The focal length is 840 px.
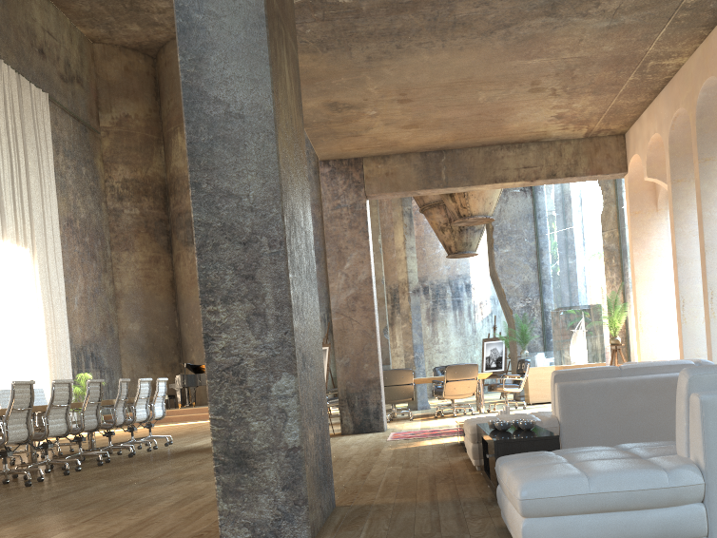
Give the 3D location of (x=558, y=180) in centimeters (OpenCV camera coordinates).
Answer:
(280, -123, 1186)

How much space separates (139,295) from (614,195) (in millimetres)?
15870

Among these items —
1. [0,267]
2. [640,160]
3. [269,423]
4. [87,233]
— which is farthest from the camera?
[87,233]

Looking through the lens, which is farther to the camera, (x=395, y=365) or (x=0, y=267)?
(x=395, y=365)

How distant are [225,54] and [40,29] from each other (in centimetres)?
2118

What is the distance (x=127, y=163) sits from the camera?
2702 centimetres

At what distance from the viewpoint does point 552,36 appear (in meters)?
8.23

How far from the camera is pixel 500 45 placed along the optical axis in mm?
8354

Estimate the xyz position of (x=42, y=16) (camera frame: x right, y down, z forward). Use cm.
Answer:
(-822, -647, 2361)

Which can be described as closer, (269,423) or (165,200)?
(269,423)

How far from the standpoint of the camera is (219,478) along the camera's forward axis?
13.1 ft

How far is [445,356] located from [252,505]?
21212 millimetres

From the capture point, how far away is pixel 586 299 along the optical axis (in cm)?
2827

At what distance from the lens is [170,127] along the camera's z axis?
27.3m

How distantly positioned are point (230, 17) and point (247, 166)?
2.34 ft

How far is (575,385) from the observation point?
619 centimetres

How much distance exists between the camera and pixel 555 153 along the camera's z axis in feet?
38.8

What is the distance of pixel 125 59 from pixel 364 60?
20834 mm

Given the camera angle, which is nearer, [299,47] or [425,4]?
[425,4]

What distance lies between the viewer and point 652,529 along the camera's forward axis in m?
2.90

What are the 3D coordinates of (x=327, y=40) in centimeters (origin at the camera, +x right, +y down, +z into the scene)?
(-27, -204, 799)

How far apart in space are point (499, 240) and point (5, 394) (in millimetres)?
10505

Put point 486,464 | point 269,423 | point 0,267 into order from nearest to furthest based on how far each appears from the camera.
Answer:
point 269,423
point 486,464
point 0,267
